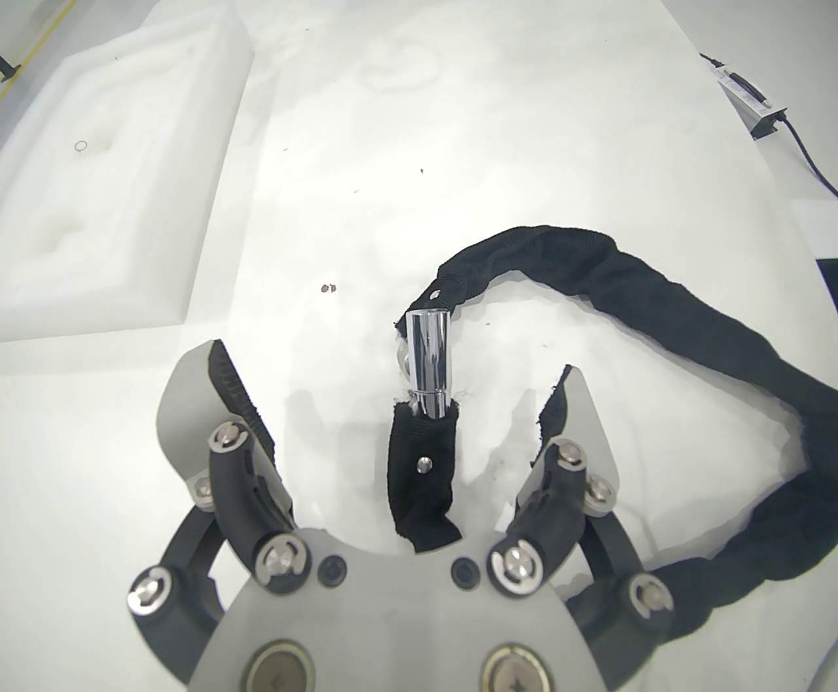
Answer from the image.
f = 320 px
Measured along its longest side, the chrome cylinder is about 4.5 cm.
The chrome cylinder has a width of 1.8 cm.
